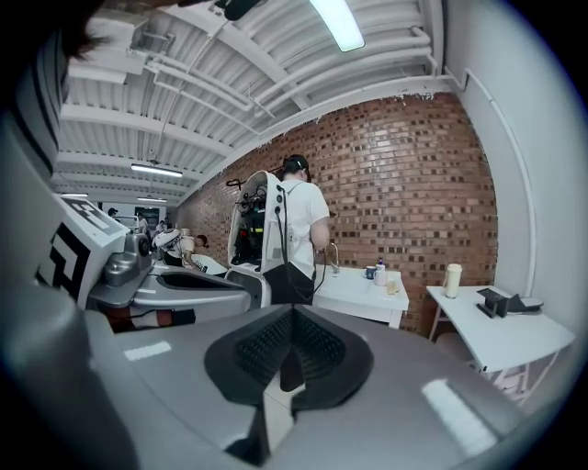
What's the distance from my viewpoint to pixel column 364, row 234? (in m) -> 1.076 m
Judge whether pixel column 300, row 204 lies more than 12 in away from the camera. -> yes
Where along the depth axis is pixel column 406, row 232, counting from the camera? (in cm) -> 89.3 cm
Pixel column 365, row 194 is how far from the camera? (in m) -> 1.067 m
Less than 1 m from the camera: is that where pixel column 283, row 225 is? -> yes
